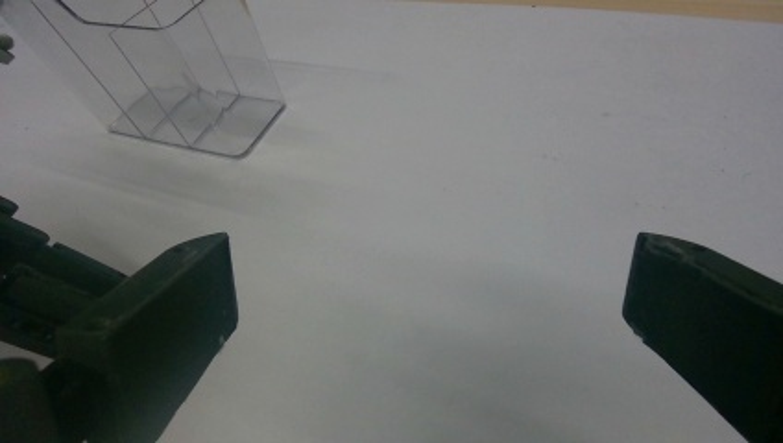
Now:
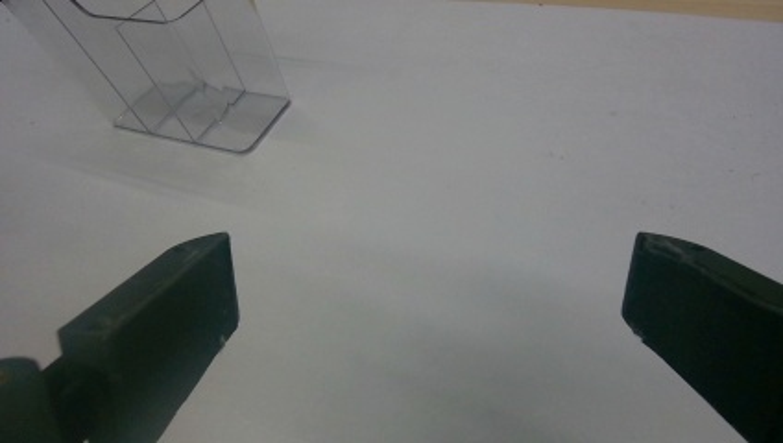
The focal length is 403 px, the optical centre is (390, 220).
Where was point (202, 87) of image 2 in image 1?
[196, 92]
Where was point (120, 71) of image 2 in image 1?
[115, 76]
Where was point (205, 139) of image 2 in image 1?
[201, 143]
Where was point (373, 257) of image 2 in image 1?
[370, 260]
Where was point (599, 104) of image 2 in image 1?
[592, 104]
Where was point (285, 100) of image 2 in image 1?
[280, 104]
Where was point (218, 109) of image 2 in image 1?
[213, 114]
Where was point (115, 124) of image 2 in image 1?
[110, 130]
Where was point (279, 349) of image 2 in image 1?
[277, 353]
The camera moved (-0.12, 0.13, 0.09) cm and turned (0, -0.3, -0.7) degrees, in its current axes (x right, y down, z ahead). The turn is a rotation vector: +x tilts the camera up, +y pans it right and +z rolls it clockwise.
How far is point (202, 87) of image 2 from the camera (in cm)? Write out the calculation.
In image 1: (196, 92)
Lens distortion: small
Without the rotation = (196, 92) rotated by (0, 0.3, 0.7) degrees = (200, 90)
Shift in y = 90 − 87 = 3 px, too small to triangulate
Depth by eye ≈ 21.3 cm
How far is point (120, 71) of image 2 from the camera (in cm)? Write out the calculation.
In image 1: (115, 76)
Lens distortion: small
Without the rotation = (115, 76) rotated by (0, 0.3, 0.7) degrees = (120, 73)
Shift in y = 73 − 71 = 2 px, too small to triangulate
Depth by eye ≈ 22.8 cm
